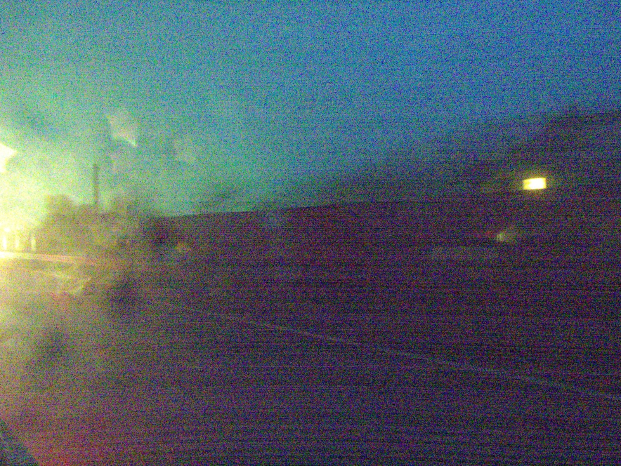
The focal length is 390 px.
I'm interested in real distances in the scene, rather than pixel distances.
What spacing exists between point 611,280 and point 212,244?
8892 mm

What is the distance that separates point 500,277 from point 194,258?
28.5ft

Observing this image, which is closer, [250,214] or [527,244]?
[527,244]

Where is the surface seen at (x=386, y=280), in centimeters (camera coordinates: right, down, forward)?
(125, 76, 638)

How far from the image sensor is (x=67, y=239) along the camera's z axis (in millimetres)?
17543

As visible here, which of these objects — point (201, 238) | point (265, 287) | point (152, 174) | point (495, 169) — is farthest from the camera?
point (495, 169)

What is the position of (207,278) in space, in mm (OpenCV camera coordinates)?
(-2575, 1093, 9586)

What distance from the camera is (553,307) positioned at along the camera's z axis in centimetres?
496

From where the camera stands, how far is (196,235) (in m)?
11.8

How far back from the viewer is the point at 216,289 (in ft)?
34.4

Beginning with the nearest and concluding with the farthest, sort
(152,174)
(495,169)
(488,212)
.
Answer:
(152,174) < (488,212) < (495,169)

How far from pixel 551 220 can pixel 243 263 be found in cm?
705

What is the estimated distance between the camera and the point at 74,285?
12955 mm

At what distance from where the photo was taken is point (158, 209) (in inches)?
542

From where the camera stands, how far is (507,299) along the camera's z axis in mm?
5302

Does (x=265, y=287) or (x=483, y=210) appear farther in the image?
(x=265, y=287)

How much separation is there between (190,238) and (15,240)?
2225 centimetres

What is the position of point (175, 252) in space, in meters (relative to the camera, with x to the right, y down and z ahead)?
(-4.40, 0.61, 12.53)

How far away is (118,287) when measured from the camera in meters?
12.4

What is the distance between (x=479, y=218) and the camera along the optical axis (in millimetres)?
6433

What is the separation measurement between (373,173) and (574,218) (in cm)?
3514

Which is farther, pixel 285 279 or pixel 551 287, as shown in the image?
pixel 285 279

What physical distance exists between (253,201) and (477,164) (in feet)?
103
